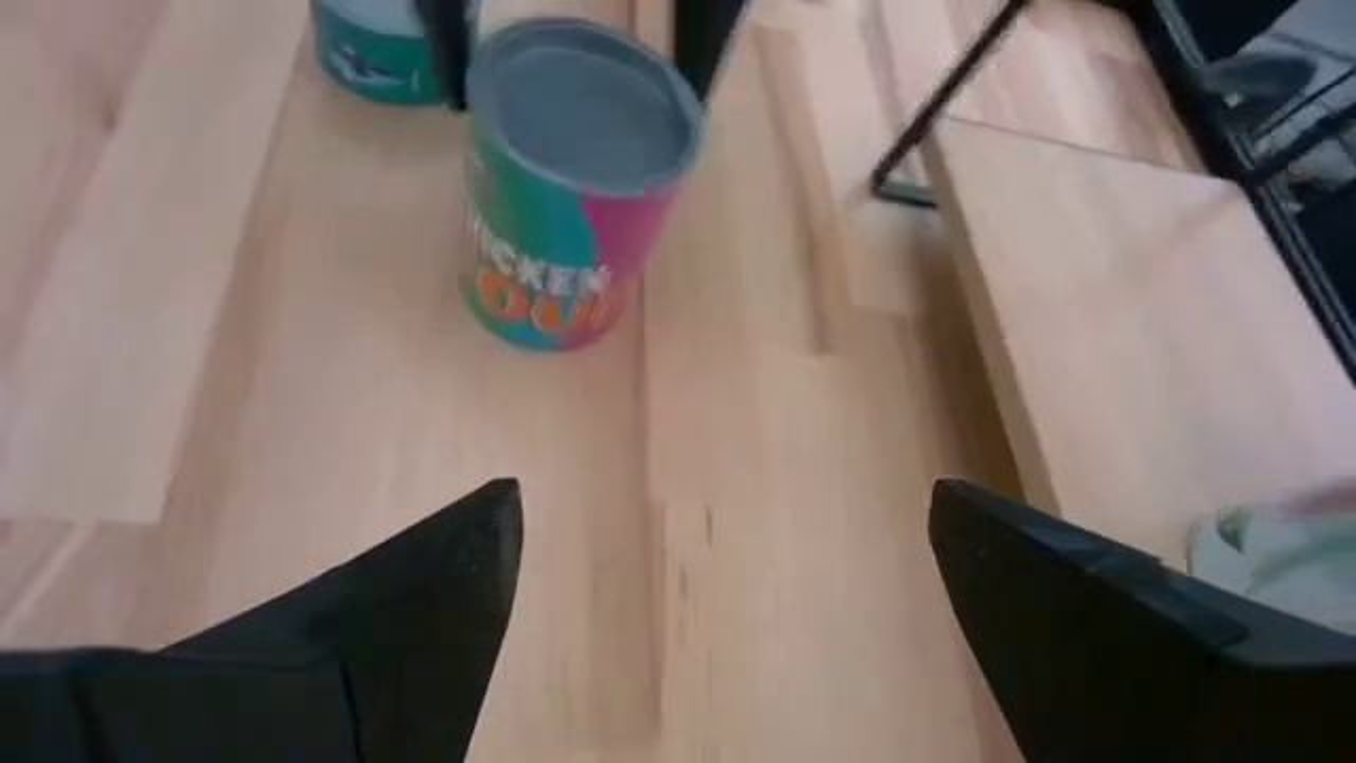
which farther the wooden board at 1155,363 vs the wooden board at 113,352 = wooden board at 1155,363
